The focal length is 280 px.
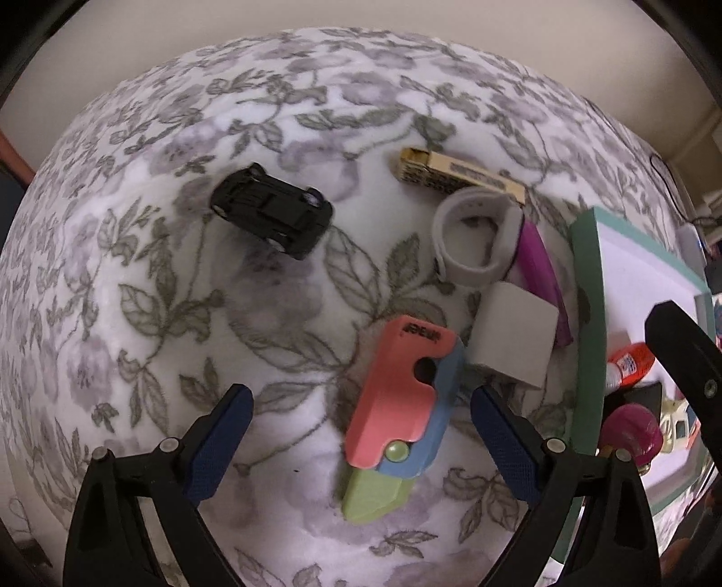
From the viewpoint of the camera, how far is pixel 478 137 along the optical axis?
169 millimetres

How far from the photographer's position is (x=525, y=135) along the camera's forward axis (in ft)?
0.579

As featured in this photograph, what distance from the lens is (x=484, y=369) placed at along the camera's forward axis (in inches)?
4.64

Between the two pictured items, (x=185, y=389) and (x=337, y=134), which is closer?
(x=185, y=389)

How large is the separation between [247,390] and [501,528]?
0.164 meters

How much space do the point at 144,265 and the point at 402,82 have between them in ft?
0.861

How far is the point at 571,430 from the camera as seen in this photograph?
0.123 m

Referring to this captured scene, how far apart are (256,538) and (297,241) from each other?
0.537 feet

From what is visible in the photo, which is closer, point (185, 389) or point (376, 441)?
point (376, 441)

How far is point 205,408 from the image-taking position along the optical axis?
0.417 feet

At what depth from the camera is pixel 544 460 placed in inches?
2.38

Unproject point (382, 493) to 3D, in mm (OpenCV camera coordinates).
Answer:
(10, 84, 107)

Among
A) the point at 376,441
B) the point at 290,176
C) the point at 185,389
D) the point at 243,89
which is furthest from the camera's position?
the point at 243,89

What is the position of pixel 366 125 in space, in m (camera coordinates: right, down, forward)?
(0.005, -0.135, 0.170)

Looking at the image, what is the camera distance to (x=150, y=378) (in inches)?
5.09

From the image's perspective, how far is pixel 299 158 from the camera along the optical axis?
0.164m

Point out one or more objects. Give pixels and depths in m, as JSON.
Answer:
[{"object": "grey smartwatch", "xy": [474, 242], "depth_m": 0.151}, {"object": "white block", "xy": [512, 341], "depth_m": 0.112}, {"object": "purple bar", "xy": [539, 276], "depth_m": 0.138}, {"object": "black toy car", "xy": [273, 210], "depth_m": 0.126}, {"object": "gold box", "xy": [456, 174], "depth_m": 0.140}]

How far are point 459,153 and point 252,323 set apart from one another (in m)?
0.177
